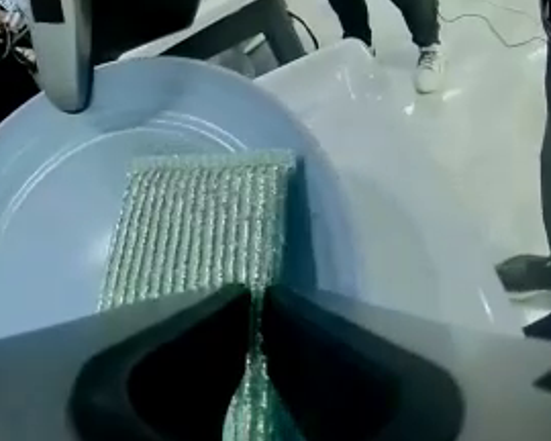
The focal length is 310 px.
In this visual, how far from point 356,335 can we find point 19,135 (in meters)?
0.225

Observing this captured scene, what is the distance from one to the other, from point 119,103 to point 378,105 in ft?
0.653

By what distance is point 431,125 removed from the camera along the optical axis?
107.0cm

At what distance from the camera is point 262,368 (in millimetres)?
126

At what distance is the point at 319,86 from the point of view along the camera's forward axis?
0.851 feet

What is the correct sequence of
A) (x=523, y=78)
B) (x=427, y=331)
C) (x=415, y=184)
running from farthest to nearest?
(x=523, y=78), (x=415, y=184), (x=427, y=331)

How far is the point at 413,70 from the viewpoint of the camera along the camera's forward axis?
119.9cm

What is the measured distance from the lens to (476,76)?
41.50 inches

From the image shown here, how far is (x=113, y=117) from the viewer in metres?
0.172

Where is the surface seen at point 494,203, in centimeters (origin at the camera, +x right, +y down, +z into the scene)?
(69.6, -2.4, 88.6)

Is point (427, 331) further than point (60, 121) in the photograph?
No

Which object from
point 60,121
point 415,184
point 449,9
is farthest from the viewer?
point 449,9

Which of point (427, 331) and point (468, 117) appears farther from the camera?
point (468, 117)

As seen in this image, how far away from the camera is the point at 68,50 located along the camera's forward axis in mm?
128

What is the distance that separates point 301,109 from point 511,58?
134.8 cm

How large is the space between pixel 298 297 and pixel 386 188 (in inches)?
5.47

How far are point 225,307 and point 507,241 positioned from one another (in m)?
1.015

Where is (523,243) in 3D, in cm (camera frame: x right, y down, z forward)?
(73.0, 10.6, 80.8)

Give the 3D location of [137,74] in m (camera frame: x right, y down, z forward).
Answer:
(-0.082, -0.084, 0.156)

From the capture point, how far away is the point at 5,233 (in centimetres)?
18.6

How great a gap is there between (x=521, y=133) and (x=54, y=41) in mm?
1277

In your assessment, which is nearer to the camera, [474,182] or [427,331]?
[427,331]

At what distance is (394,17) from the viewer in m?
1.380
